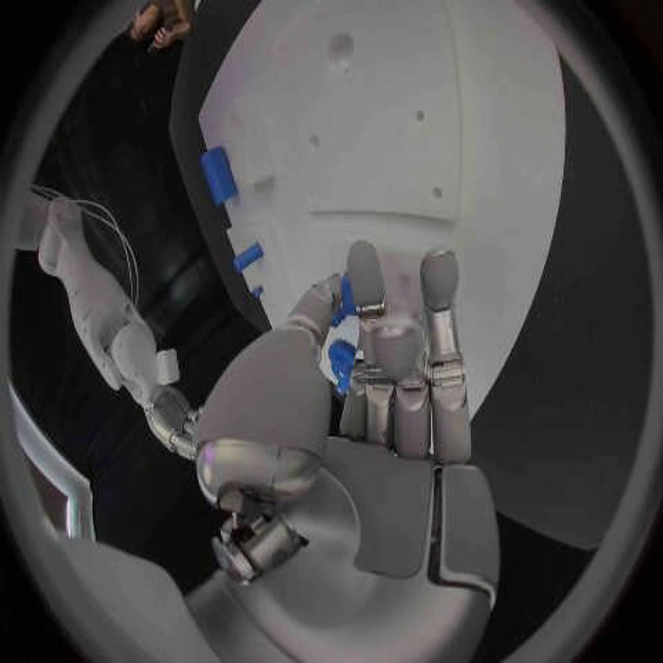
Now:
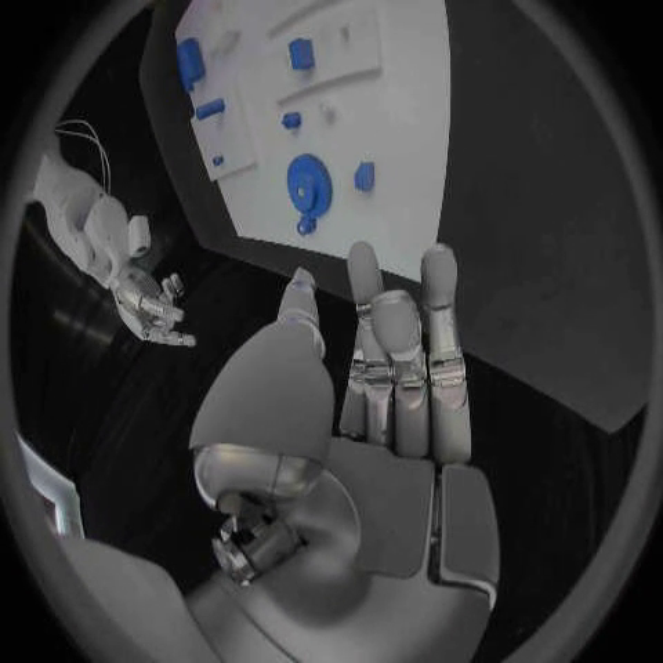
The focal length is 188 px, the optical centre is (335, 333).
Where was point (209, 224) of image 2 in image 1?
[245, 304]
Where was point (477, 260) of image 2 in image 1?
[483, 459]
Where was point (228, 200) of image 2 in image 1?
[266, 310]
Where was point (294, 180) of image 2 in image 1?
[337, 363]
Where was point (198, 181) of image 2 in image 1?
[234, 269]
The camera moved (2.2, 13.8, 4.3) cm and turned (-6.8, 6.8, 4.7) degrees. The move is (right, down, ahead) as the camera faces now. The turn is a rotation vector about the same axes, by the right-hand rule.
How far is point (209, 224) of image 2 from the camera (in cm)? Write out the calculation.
Match in image 1: (245, 304)
Lens distortion: too large to triangulate
Estimated depth ≈ 40.9 cm
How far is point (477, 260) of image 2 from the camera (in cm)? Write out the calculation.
Match in image 1: (483, 459)
Lens distortion: too large to triangulate
Estimated depth ≈ 14.5 cm
